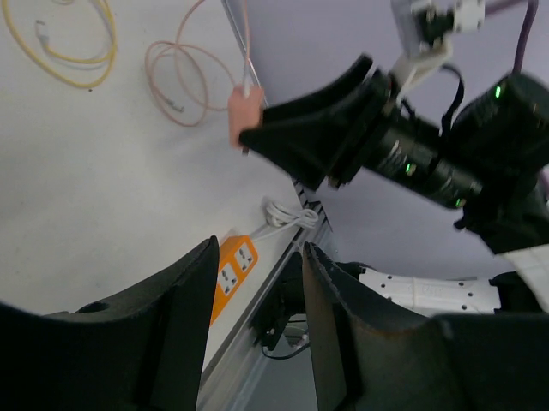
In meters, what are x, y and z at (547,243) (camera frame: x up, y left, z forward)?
(-0.031, -0.237, 0.287)

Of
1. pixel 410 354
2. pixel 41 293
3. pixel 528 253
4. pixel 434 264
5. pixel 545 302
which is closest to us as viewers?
pixel 410 354

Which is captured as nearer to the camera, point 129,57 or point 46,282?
point 46,282

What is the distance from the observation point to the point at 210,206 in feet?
1.631

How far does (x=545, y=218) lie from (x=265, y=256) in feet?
1.344

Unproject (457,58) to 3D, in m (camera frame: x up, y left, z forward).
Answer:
(0.260, -0.320, 0.577)

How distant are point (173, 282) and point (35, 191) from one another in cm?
28.1

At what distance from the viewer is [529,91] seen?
22.8cm

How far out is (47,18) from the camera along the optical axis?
1.100 feet

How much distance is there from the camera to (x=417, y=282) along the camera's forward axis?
0.510m

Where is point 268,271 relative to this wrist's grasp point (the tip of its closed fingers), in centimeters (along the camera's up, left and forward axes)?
(-9.6, 0.3, 44.7)

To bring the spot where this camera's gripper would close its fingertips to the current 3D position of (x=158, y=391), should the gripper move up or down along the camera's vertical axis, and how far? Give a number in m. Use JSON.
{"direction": "down", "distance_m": 0.024}

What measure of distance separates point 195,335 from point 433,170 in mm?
237

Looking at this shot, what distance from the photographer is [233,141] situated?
0.980 ft

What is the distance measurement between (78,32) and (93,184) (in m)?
0.168

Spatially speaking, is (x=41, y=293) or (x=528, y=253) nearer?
(x=41, y=293)

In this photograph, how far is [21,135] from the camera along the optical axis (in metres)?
0.298

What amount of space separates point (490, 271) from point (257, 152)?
697 millimetres

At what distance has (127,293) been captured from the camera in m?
0.087

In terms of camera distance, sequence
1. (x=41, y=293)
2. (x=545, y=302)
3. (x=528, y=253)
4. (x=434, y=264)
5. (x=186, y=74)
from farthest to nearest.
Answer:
(x=434, y=264), (x=186, y=74), (x=545, y=302), (x=528, y=253), (x=41, y=293)

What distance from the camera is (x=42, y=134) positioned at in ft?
1.029

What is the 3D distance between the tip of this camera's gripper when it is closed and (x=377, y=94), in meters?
0.150

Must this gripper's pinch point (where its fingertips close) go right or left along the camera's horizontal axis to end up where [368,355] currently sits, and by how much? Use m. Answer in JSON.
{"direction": "right", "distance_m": 0.020}

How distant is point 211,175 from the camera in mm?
510

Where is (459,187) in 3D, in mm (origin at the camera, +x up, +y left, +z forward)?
(17, -155, 278)

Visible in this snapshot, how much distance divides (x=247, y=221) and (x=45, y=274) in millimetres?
319

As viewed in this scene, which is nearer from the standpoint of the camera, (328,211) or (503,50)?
(503,50)
